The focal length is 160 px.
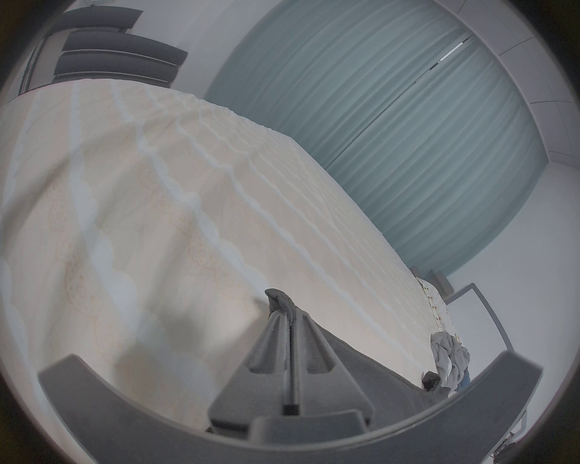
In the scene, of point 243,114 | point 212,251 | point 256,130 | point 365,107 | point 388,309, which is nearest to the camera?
point 212,251

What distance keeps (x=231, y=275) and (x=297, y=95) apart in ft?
5.340

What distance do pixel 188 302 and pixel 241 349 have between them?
4.2 centimetres

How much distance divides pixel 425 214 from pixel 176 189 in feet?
5.442

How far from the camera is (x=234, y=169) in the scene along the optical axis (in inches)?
7.98

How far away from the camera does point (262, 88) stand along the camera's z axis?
1.198 m

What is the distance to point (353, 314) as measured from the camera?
0.575ft

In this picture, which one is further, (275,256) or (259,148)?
(259,148)

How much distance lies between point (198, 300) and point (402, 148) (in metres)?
1.529

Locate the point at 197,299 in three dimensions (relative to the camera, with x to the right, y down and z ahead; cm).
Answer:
(-5.5, 4.0, 8.2)

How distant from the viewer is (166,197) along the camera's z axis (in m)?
0.106

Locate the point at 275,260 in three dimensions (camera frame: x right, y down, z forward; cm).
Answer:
(-1.3, 2.8, 14.9)

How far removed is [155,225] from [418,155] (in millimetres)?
1589

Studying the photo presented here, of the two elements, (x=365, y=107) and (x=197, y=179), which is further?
(x=365, y=107)

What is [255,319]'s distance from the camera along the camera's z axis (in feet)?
0.326

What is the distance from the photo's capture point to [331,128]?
1147 millimetres

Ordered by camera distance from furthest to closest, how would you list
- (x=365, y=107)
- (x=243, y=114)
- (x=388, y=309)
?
1. (x=243, y=114)
2. (x=365, y=107)
3. (x=388, y=309)

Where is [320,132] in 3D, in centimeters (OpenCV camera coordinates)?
(27.0, -85.4, 118.9)

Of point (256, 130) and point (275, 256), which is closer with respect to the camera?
point (275, 256)

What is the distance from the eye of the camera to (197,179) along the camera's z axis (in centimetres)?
14.3

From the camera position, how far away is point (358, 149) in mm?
1136

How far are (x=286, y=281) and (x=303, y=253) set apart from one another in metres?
0.056

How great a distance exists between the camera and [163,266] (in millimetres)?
78
